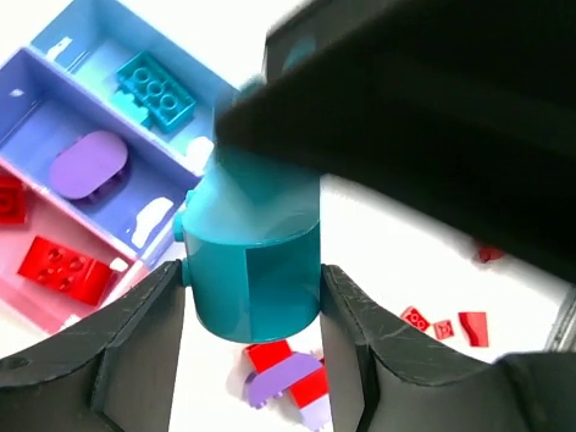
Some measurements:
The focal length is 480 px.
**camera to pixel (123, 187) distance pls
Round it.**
Approx. 16 inches.

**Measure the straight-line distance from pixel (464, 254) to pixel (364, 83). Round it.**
Approx. 16 inches.

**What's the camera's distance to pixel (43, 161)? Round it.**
Approx. 15 inches.

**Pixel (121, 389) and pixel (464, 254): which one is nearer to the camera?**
Pixel (121, 389).

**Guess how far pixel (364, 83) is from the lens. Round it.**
Approx. 3 inches.

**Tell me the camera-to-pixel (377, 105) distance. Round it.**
Approx. 3 inches.

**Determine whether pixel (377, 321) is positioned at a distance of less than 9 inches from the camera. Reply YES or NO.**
YES.

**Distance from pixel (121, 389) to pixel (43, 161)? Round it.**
Approx. 14 inches.

